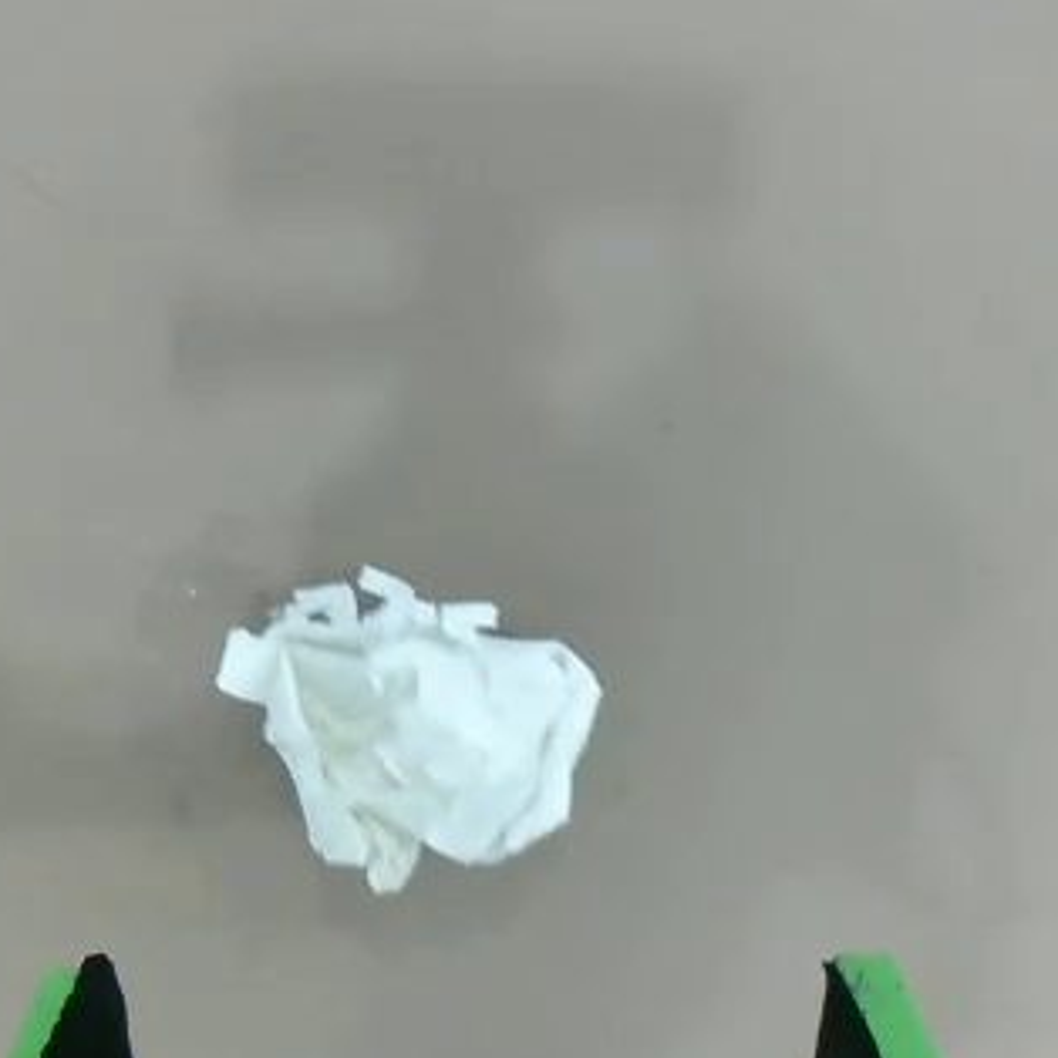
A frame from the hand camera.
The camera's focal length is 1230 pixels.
the paper seen at (419, 726) measured width (centimeters) ... 4.2
range to the paper seen at (419, 726) (centimeters) ... 16.8
